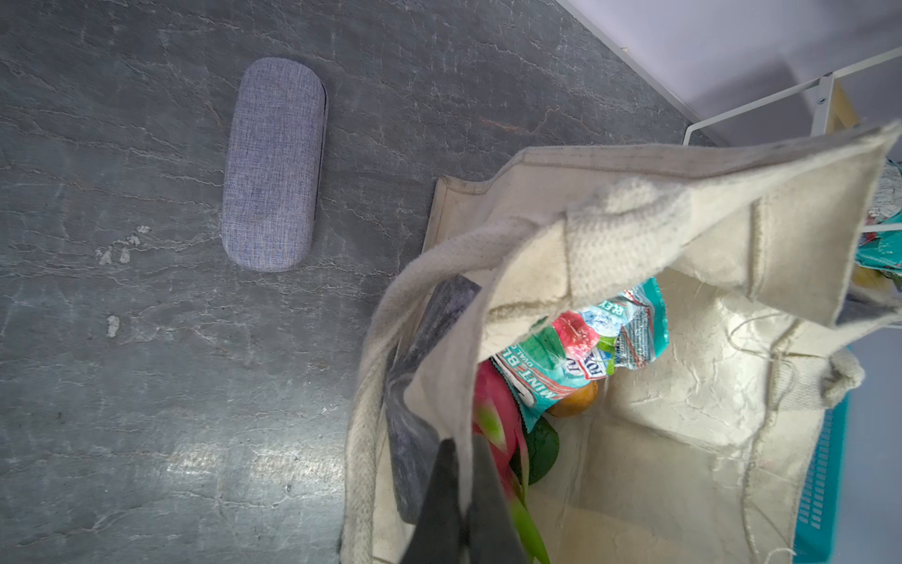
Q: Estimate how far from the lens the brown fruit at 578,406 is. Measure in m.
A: 0.306 m.
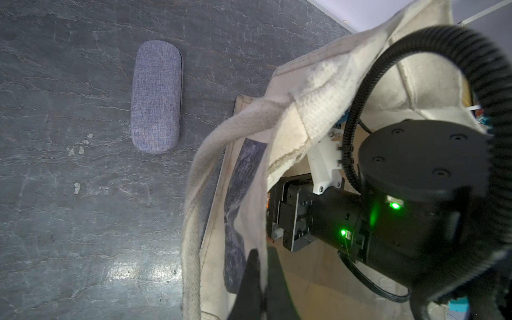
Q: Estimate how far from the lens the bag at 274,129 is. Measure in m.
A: 0.085 m.
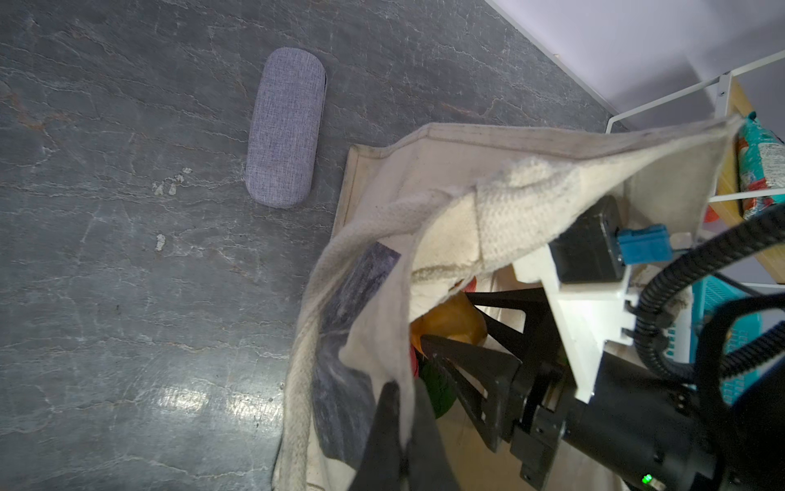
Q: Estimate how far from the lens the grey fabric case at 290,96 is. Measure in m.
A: 0.282 m.
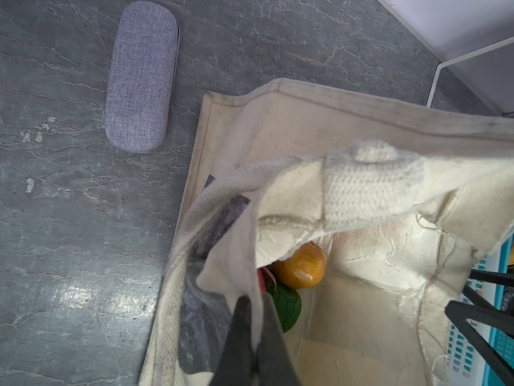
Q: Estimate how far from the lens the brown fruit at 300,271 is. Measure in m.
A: 0.254 m.
